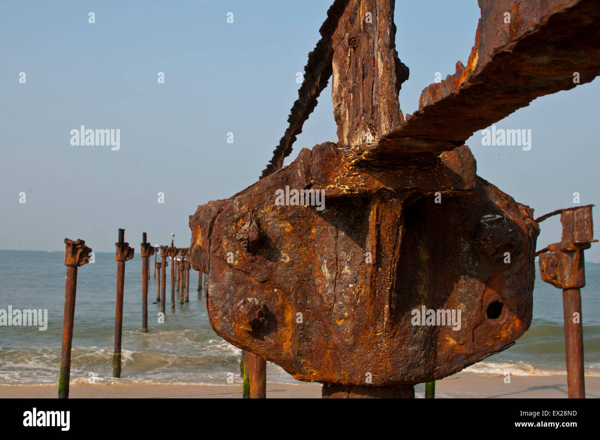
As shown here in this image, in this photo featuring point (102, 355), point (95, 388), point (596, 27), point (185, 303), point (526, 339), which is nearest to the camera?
point (596, 27)

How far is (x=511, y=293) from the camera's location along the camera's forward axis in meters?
2.98

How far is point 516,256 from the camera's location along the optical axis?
298 cm

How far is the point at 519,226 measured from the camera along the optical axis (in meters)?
3.00

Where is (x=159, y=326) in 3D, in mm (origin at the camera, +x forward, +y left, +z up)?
(27156, 7411, -5580)

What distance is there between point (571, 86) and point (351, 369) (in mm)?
1857

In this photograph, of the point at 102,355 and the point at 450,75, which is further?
the point at 102,355

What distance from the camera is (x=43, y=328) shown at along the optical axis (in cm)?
2458

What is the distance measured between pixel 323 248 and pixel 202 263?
2.40ft

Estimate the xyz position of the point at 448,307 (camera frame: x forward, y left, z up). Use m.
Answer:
(2.92, -0.84, -0.49)

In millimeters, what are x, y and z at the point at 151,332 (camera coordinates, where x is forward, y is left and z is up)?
(24984, 7176, -5423)

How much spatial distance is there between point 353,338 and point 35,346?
70.4ft

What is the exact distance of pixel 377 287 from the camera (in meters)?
2.70

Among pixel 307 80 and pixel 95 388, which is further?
pixel 95 388

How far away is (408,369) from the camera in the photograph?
2766 millimetres

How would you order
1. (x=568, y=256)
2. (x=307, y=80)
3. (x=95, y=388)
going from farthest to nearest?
1. (x=95, y=388)
2. (x=568, y=256)
3. (x=307, y=80)

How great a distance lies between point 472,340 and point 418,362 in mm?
384

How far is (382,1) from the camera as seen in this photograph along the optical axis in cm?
258

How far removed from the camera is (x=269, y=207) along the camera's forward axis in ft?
9.68

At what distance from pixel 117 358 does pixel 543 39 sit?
16.0 meters

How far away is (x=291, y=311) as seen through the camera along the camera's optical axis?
9.50 ft

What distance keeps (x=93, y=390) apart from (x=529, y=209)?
13440 mm
